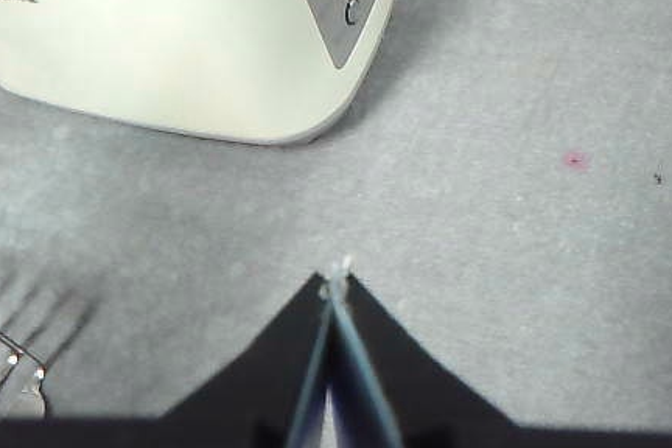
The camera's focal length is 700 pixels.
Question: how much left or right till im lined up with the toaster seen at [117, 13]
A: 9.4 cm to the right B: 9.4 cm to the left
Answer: B

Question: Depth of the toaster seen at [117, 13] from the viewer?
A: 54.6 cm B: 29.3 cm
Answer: B

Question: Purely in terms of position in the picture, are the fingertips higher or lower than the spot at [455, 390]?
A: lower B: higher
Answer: B

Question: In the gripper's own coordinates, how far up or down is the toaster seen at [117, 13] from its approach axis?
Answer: 2.0 cm up

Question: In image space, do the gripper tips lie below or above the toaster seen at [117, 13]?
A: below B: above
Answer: A

